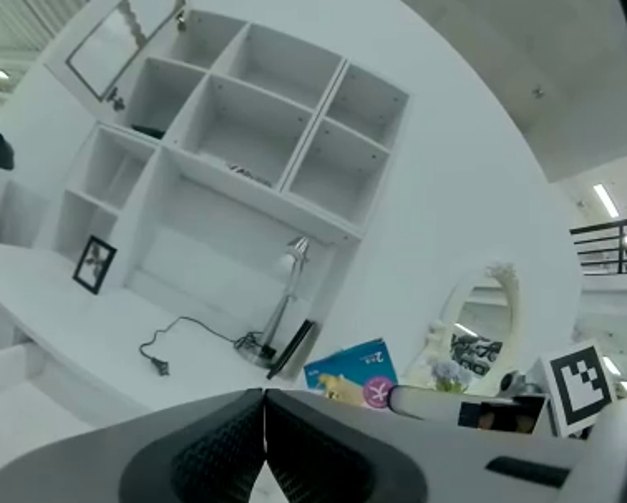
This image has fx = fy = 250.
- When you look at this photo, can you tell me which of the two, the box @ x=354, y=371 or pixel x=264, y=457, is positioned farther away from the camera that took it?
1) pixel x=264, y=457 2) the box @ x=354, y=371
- 2) the box @ x=354, y=371
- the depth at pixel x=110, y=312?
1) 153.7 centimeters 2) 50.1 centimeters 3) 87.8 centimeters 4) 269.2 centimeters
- 2) 50.1 centimeters
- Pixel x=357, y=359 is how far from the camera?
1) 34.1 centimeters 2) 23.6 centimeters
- 2) 23.6 centimeters
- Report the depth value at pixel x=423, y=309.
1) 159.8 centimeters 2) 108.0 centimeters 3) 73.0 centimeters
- 2) 108.0 centimeters
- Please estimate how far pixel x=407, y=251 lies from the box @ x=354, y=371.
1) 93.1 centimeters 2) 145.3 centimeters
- 1) 93.1 centimeters
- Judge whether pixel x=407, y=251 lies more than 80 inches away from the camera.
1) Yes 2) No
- 2) No
